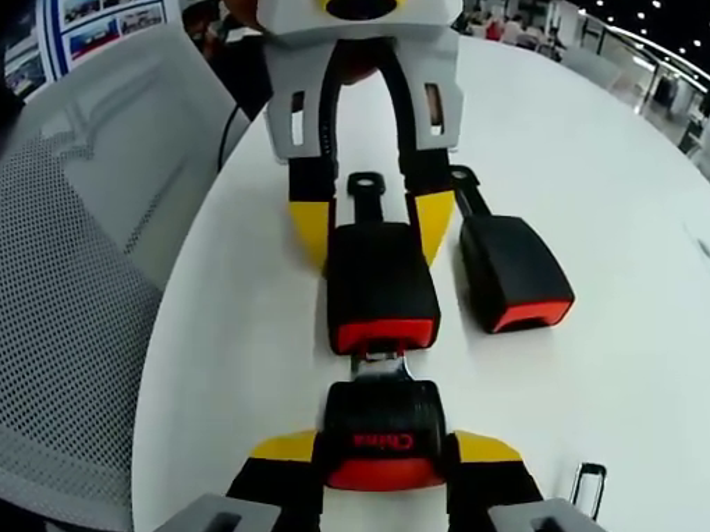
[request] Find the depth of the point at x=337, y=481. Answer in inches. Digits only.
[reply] 3.6
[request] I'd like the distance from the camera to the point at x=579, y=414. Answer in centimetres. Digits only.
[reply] 11.4
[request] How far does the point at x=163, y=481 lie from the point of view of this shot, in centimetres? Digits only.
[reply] 10.3
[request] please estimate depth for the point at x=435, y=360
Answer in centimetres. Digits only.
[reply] 14.4
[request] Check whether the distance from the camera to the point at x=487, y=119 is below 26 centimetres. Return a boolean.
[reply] False
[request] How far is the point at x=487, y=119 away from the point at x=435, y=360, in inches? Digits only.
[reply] 13.3
